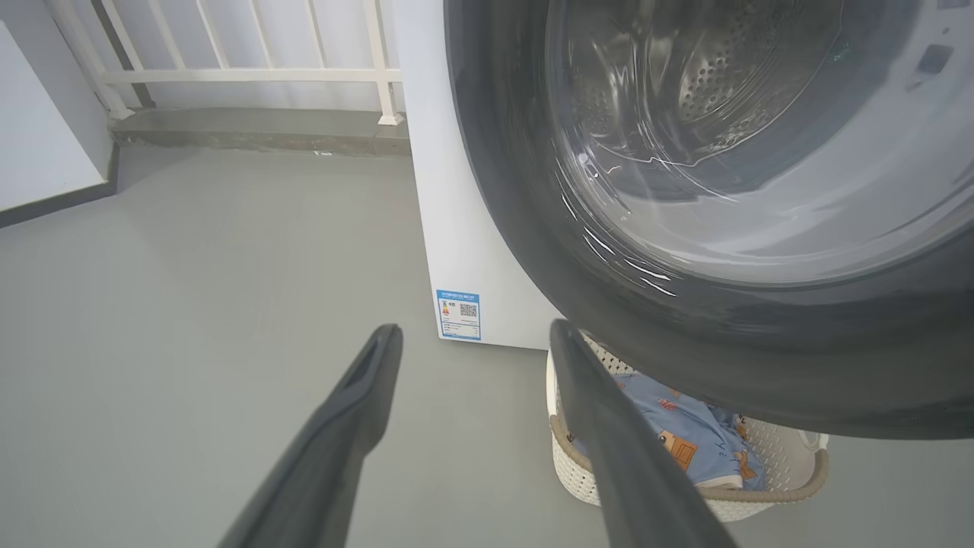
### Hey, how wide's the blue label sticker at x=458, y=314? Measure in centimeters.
Probably around 6.5 cm.

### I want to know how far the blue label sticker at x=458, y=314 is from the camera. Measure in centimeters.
Roughly 59.1 cm from the viewpoint.

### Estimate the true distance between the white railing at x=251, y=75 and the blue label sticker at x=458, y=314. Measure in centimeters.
Looks like 116.7 cm.

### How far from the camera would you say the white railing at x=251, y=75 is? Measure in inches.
47.2 in.

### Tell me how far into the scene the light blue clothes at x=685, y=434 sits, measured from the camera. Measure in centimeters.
Approximately 43.3 cm.

